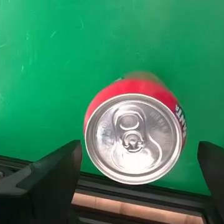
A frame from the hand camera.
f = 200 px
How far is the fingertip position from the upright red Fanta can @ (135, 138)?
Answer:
Approximately 0.6 cm.
